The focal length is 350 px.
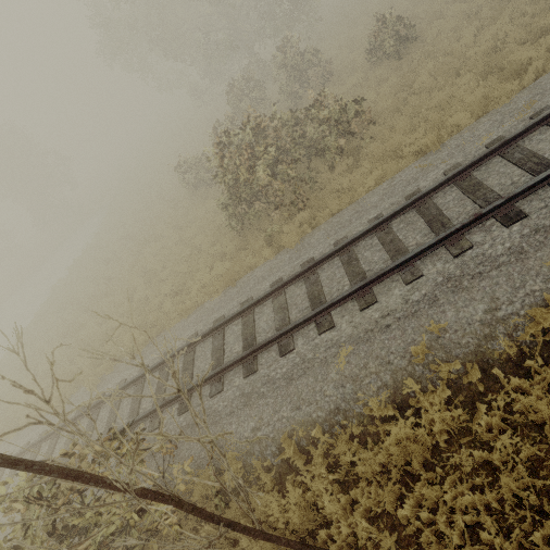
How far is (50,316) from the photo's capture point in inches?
877

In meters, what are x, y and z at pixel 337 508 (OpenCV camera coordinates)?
(1.00, 3.69, 5.40)

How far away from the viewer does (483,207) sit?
6.59 meters

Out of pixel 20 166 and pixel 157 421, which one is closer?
pixel 157 421

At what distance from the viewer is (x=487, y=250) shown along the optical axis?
6.03 metres

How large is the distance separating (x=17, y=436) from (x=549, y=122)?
65.6 ft

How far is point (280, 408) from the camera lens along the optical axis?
277 inches

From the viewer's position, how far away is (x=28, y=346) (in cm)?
2188

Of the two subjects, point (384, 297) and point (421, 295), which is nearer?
point (421, 295)

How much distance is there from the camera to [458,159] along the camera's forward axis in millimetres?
7980

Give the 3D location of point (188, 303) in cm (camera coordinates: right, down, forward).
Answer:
(-285, 97, 1193)

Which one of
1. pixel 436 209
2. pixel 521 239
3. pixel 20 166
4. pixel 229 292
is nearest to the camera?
pixel 521 239

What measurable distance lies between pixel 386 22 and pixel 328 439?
15.4 metres

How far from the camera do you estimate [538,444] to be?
4.50 metres

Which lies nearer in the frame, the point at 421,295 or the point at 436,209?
the point at 421,295

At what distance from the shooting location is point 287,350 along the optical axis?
7.61 m

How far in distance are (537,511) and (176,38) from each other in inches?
1198

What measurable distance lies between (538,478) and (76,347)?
18199mm

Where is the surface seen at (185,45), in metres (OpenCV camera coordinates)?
(-6.25, -16.30, 25.47)

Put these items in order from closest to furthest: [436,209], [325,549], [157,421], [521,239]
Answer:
[325,549] → [521,239] → [436,209] → [157,421]

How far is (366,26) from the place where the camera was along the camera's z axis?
20336 mm

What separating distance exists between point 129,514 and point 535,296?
7.31m
